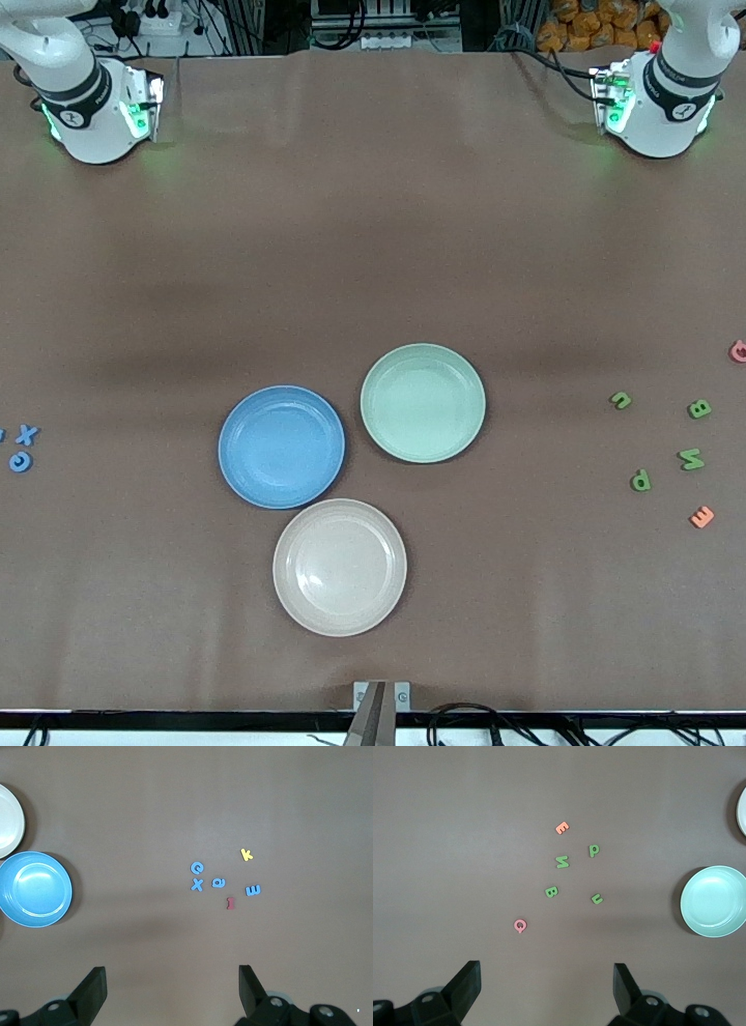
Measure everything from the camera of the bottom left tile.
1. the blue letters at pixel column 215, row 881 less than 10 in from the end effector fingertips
no
